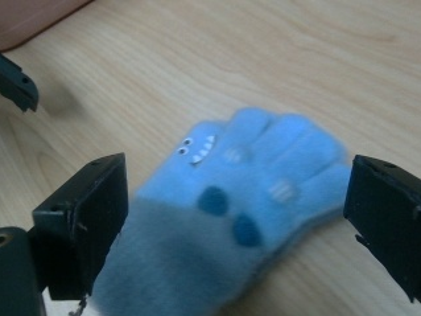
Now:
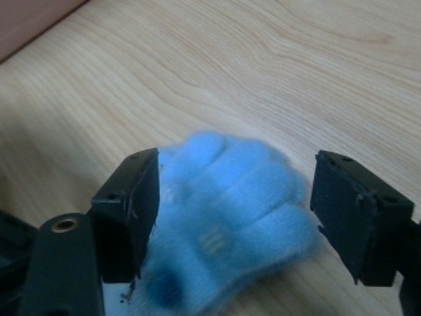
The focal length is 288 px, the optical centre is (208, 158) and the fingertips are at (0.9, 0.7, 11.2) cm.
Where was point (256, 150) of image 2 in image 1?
[302, 122]
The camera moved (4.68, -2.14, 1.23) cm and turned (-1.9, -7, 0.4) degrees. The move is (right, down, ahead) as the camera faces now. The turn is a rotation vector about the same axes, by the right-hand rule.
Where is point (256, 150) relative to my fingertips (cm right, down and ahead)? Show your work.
Same point in image 1: (302, 122)
Lens distortion: small
Corrected for the turn = (302, 122) rotated by (1.9, 7, -0.4) degrees = (343, 109)
Parallax in x = 343 - 256 = 87 px
Pixels from centre = 343 - 208 = 135 px
Depth = (focal length * move right - pixels from centre * move ahead) / parallax = (288 * 4.68 - 135 * 1.23) / 87 = (1347.84 - 166.05) / 87 = 1181.79 / 87 = 13.6 cm
Right of the camera = (x - centre x) * depth / focal length = (256 - 208) * 13.6 / 288 = 2.3 cm
Down from the camera = (y - centre y) * depth / focal length = (150 - 158) * 13.6 / 288 = -0.4 cm
Offset = (right, down, depth) - fingertips = (2.3, -0.4, 13.6) - (0.9, 0.7, 11.2) = (1.4, -1.1, 2.4) cm
Between the fingers? no
